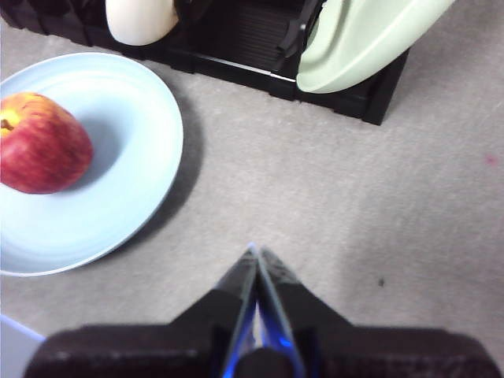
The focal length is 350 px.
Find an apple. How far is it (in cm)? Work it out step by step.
Pixel: (46, 153)
Edge pixels: (46, 97), (46, 193)
Apparent size = 193 − 97 = 96 px
Actual size ≈ 7.1 cm
Distance from the camera = focal length × actual size / apparent size = 350 × 7.1 / 96 = 25.9 cm
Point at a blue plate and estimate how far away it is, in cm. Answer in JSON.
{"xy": [55, 232], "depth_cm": 28.0}
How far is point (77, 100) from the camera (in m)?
0.333
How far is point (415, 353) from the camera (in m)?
0.054
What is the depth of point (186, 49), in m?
0.318
